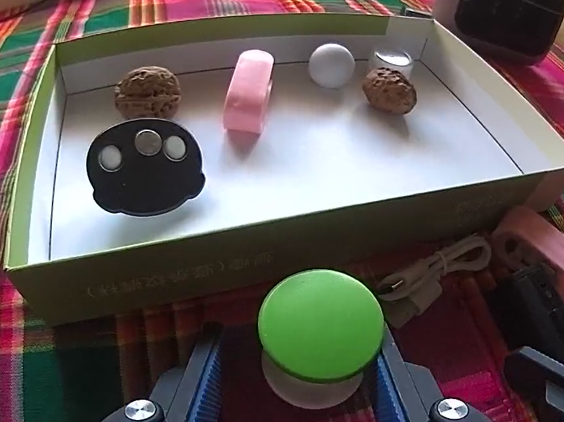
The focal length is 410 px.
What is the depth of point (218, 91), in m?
0.210
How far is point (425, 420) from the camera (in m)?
0.076
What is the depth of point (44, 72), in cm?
15.2
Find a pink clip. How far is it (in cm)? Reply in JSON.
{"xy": [251, 78], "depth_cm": 18.1}
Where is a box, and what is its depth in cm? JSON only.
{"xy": [339, 181], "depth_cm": 17.9}
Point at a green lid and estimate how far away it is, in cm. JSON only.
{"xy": [320, 323], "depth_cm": 10.4}
